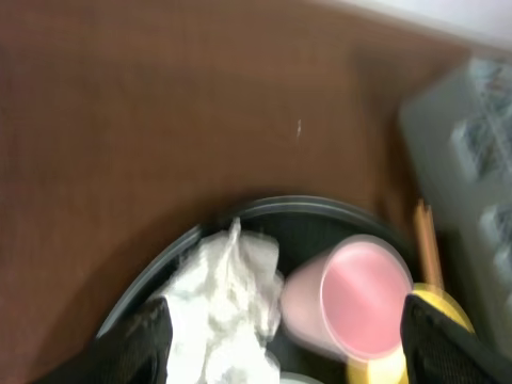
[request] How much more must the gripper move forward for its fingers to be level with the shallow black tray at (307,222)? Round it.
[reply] Looks like 21 centimetres.
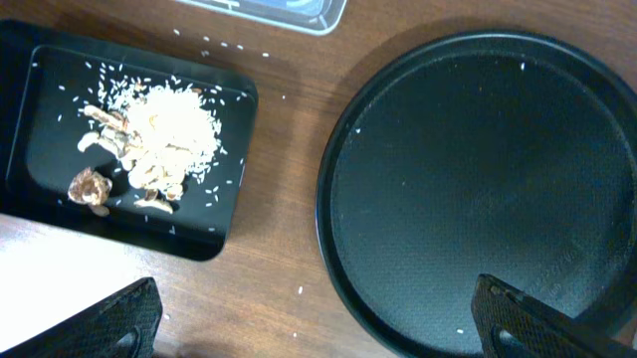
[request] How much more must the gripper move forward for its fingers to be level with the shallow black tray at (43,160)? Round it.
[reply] Looks like 25 centimetres.
